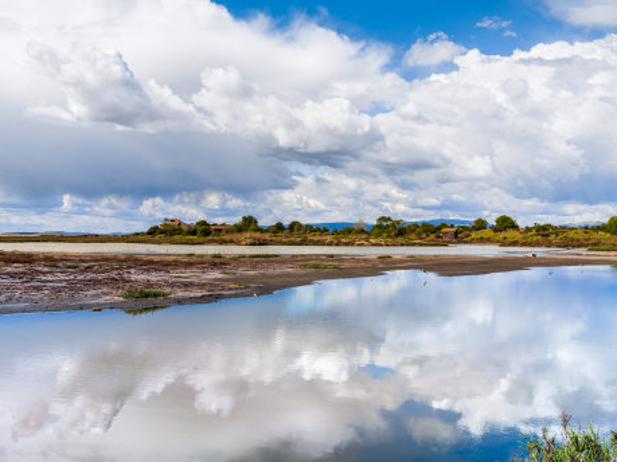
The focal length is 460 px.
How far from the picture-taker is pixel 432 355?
45.8 feet

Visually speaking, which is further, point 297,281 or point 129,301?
point 297,281

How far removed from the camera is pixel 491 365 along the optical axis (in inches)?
508

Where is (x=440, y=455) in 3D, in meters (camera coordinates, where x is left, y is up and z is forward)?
(-2.27, -3.87, 7.69)

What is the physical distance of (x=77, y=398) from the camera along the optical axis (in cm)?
1055

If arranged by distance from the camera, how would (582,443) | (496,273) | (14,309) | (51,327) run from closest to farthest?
(582,443) < (51,327) < (14,309) < (496,273)

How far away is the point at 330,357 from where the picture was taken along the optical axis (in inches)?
534

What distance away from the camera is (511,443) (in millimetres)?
8053

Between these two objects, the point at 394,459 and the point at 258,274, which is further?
the point at 258,274

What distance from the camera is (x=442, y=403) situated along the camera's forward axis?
32.8ft

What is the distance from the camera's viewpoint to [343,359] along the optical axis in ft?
44.2

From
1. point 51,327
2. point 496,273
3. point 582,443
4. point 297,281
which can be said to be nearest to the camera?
point 582,443

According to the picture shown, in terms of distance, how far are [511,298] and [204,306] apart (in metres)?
17.5

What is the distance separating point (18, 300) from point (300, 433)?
2103 cm

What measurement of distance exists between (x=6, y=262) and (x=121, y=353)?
4559 centimetres

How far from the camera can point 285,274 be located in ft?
132

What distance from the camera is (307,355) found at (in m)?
13.9

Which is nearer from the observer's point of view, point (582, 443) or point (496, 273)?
point (582, 443)

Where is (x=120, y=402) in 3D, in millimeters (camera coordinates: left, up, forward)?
(4061, -3726, 10239)

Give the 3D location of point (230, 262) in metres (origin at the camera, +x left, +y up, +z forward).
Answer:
(9.21, -3.80, 55.39)

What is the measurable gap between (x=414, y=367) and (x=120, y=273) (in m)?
33.3

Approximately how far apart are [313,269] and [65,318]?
28859mm

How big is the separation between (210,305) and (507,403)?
16166 mm
